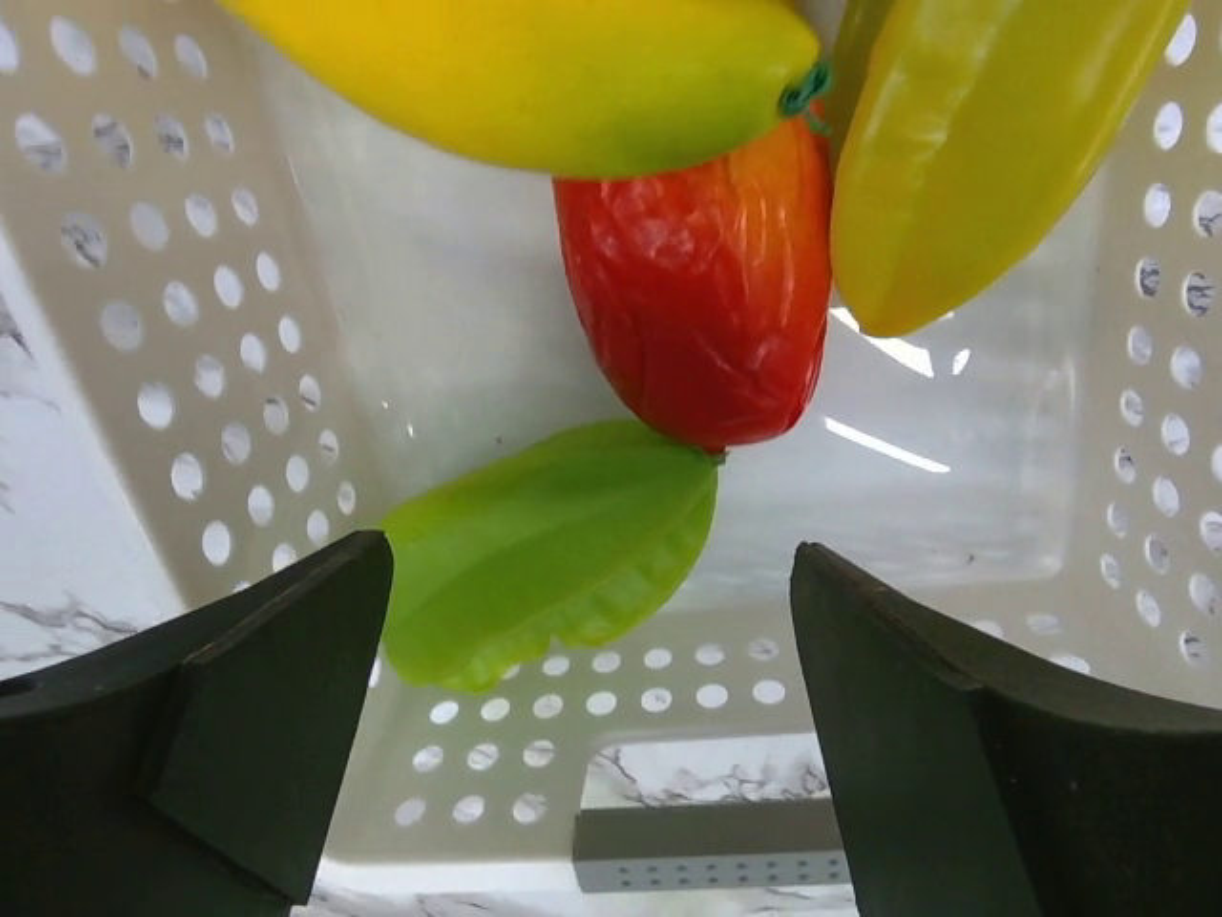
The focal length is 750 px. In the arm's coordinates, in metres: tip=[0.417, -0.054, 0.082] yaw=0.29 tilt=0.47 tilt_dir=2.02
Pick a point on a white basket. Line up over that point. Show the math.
White basket: at (1016, 459)
Going straight down, the gripper lands at: (595, 512)
Error right in the picture ≈ 0.110 m
Error up in the picture ≈ -0.003 m
Picture right, in the arm's axes = (cos(yaw), sin(yaw)) = (cos(0.29), sin(0.29)) = (0.958, 0.286)
Picture up, in the arm's axes = (-sin(yaw), cos(yaw)) = (-0.286, 0.958)
Move = error right · picture right + error up · picture up = 0.110 · (0.958, 0.286) + (-0.003) · (-0.286, 0.958) = (0.106, 0.029) m
New position = tip + move = (0.417, -0.054) + (0.106, 0.029) = (0.523, -0.025) m
Length of the move = √(0.106² + 0.029²) = 0.110 m
Lined up before moving (within 0.02 m)? 0.110 ≥ 0.02, so no
